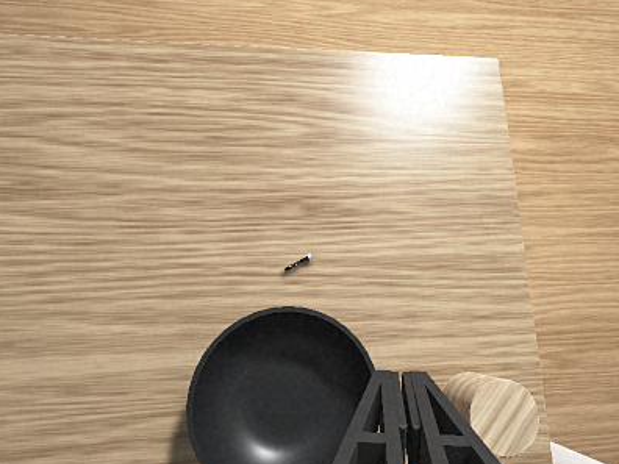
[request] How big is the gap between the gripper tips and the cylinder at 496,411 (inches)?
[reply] 5.3 in.
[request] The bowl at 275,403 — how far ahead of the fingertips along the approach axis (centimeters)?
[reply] 11.2 cm.
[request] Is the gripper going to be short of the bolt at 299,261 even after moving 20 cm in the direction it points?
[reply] No.
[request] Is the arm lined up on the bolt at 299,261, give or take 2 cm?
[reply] No.
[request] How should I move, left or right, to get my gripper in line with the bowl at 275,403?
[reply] Left.
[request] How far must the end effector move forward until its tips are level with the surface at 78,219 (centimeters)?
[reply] 14.4 cm.
